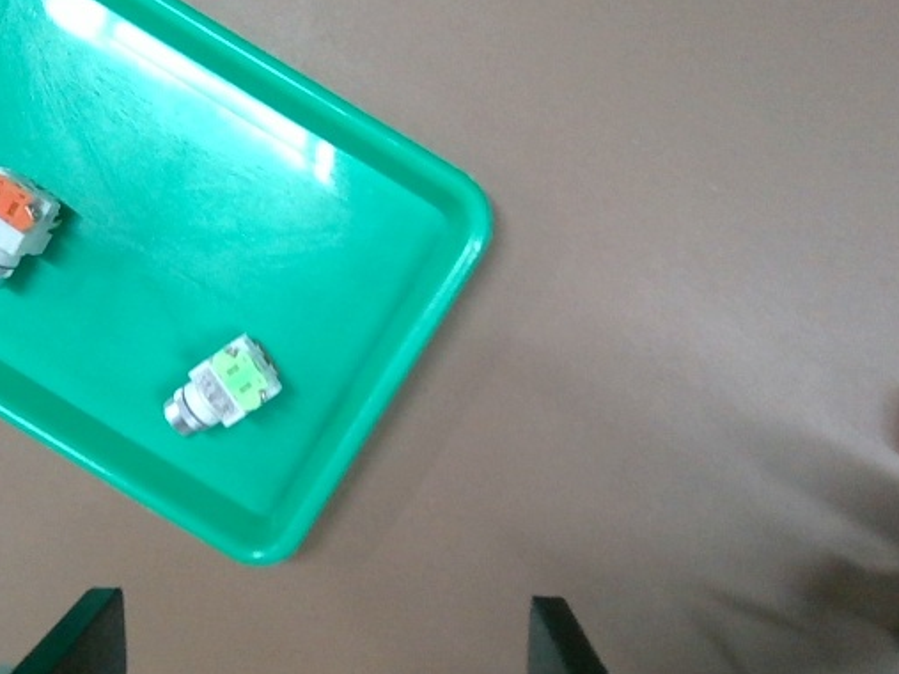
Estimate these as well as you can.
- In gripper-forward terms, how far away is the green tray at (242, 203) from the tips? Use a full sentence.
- Along the gripper's pointing direction, the green tray at (242, 203) lies ahead of the fingertips by 23.4 centimetres.
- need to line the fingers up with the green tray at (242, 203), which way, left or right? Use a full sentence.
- To grasp the green tray at (242, 203), the jaws have to slide left.
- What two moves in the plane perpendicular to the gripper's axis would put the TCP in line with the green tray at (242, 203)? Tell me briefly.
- It's 6.2 centimetres to the left and 13.9 centimetres up.
